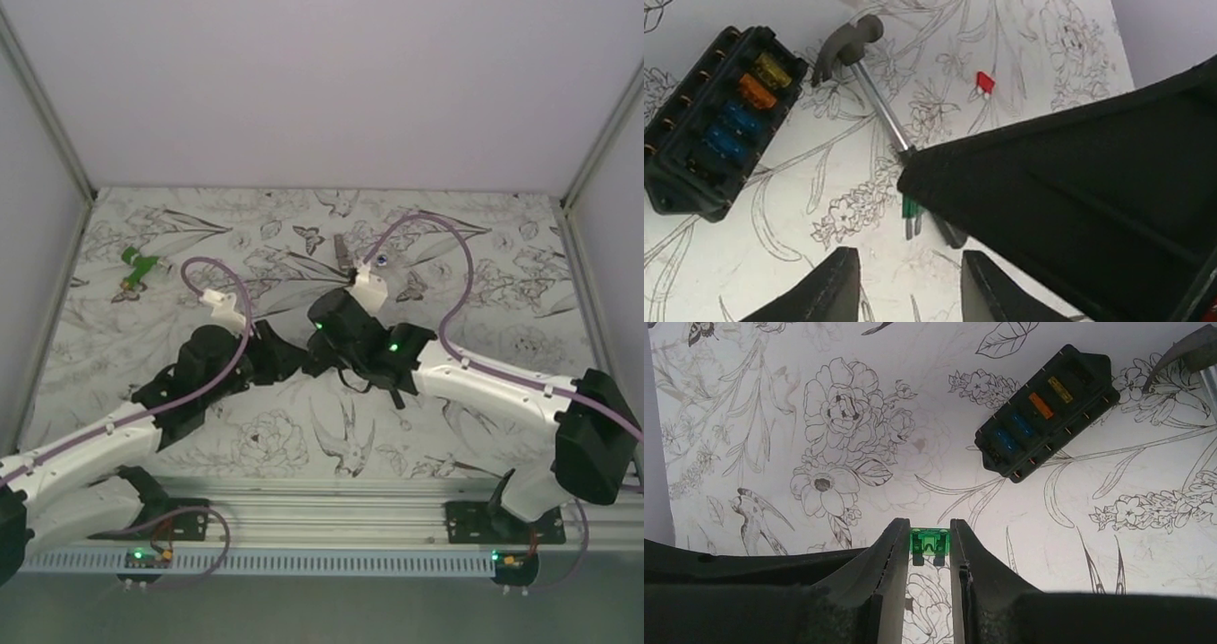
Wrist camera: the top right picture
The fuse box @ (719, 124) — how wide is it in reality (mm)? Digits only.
50
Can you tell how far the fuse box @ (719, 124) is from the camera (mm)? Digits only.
247
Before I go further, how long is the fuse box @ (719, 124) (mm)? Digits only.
104
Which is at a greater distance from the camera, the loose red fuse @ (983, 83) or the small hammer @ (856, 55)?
loose red fuse
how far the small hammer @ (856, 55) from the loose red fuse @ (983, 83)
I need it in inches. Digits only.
5.8
